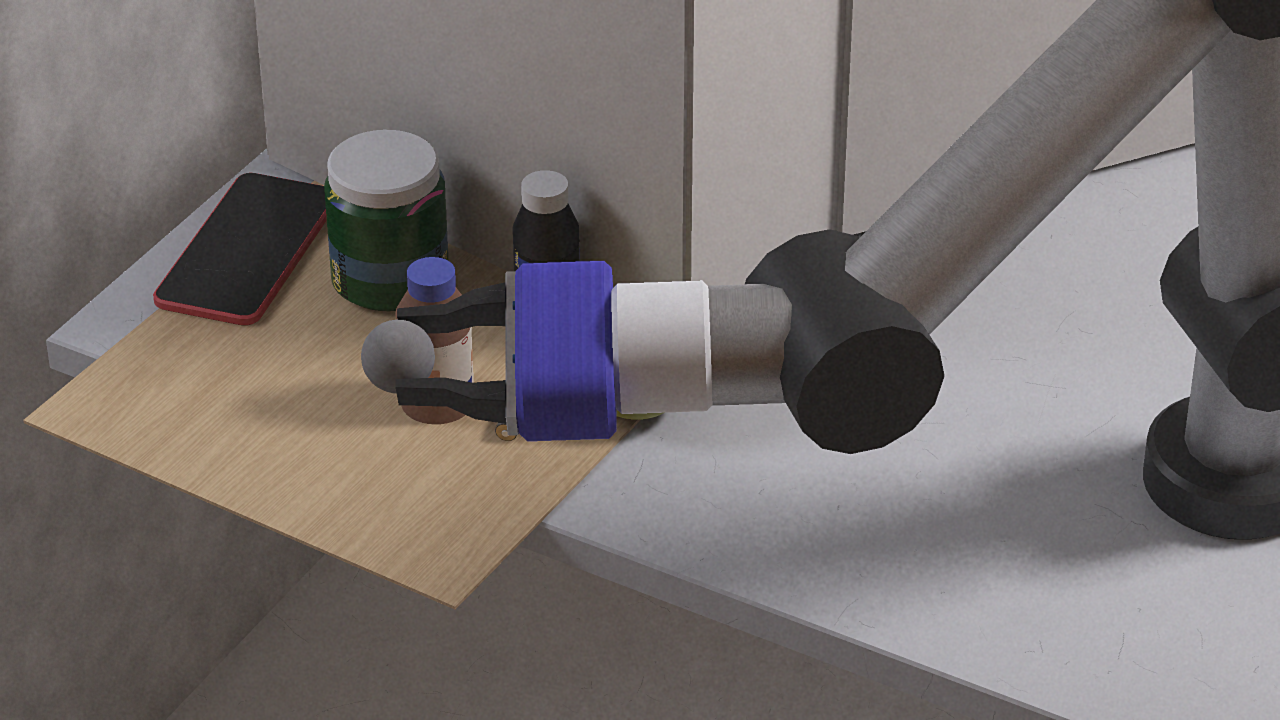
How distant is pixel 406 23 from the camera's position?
2.135 metres

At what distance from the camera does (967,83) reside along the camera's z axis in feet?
7.185

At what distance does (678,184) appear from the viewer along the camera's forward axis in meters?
2.048

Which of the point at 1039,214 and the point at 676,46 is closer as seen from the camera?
the point at 1039,214

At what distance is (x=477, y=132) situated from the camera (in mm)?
2145

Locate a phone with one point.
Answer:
(244, 250)

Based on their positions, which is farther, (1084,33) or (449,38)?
(449,38)

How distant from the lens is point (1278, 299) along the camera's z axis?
74.17 inches

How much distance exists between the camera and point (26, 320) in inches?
106.03

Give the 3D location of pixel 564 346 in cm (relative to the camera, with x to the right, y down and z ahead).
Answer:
(-4.0, -0.7, 172.0)

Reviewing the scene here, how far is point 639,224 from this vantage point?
2.091 m

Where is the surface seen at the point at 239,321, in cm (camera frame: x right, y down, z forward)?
(-26.5, -2.5, 214.9)

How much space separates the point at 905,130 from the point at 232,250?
18.24 inches

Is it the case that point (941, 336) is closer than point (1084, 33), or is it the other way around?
point (1084, 33)

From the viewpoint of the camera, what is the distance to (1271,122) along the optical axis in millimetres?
1811

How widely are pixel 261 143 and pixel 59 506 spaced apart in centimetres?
38.0

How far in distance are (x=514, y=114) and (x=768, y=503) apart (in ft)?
1.026

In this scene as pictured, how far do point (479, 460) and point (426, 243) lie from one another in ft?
0.568
